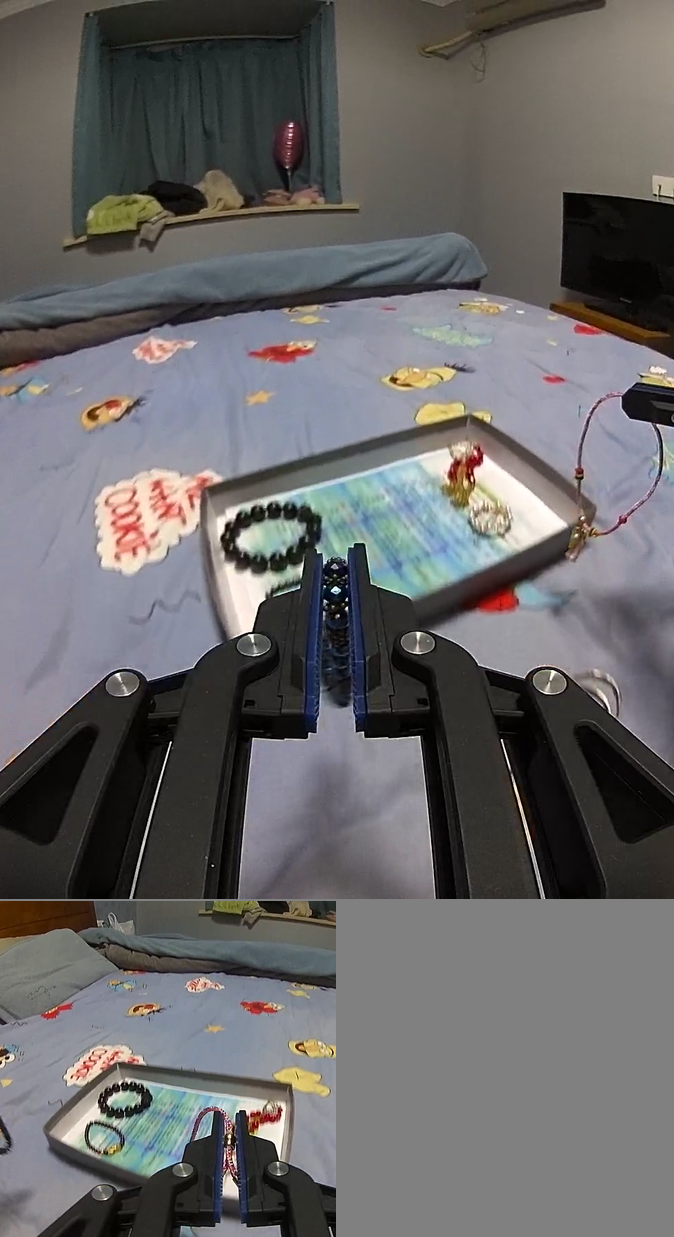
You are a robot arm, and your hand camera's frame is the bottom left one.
Q: From where the camera is, is point (218, 1079) the more distant one compared to point (298, 1150)? Reply YES or NO.
A: YES
Q: From where the camera is, is point (288, 994) the more distant one compared to point (148, 1165)? Reply YES or NO.
A: YES
Q: From where the camera is, is point (47, 1196) the more distant one compared to point (205, 925)? Reply YES or NO.
A: NO
Q: Please give distance of point (298, 1150) from point (205, 925). A rough figure will do. Don't use digits.
A: two hundred twenty-seven centimetres
Q: Measure point (218, 1079) to point (124, 996), straight line. A rough figure will do. Don't use digits.
A: sixty-one centimetres
Q: How much distance separates the camera from point (124, 996)? A rough figure will do. Don't use digits.
A: eighty-eight centimetres
